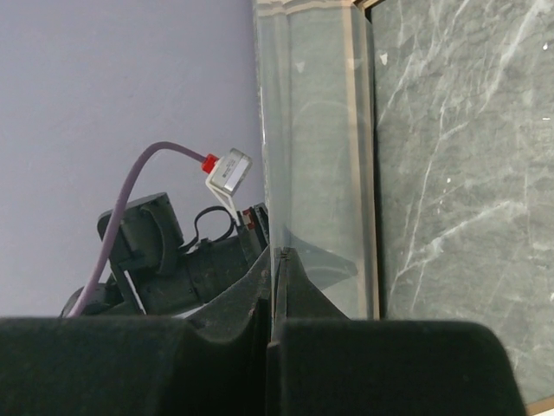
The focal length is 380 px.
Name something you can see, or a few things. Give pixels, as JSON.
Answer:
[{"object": "thin clear pane", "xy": [312, 156]}]

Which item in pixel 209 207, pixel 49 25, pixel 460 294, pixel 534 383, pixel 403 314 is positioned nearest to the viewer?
pixel 534 383

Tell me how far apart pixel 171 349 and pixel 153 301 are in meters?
0.345

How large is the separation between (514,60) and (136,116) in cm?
52.9

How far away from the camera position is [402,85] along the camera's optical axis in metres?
0.339

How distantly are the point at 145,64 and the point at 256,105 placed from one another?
19.2 centimetres

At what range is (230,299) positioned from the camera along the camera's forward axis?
0.090 meters

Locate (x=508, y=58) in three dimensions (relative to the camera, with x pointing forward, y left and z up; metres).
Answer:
(0.246, -0.158, 0.102)

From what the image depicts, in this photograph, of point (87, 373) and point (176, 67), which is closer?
point (87, 373)

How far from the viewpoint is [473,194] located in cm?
28.6

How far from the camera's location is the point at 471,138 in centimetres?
28.2

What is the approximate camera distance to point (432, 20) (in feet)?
0.979

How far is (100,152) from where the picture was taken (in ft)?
1.946

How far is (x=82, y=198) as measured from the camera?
593 millimetres

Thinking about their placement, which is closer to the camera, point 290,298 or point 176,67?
point 290,298

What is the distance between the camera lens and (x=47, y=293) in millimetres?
595

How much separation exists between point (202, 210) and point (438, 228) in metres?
0.441

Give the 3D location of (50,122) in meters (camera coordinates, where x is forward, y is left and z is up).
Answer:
(0.561, 0.330, 0.124)
